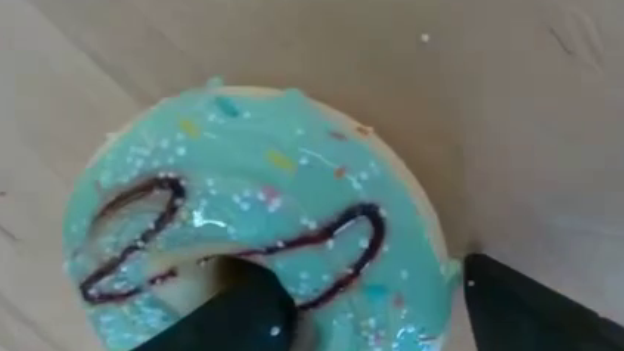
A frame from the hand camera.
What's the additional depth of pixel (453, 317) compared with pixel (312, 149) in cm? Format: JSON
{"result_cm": 2.2}
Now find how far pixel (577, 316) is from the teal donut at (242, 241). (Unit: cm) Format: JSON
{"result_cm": 5.5}
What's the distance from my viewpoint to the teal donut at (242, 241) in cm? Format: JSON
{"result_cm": 8.6}
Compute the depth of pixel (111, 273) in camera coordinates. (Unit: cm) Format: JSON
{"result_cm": 9.6}
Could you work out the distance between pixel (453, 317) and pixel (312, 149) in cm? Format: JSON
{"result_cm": 5.2}
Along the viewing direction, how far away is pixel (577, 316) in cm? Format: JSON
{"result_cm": 6.8}
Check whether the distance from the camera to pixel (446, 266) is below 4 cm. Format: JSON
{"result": false}
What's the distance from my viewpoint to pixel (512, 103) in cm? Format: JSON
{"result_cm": 8.4}
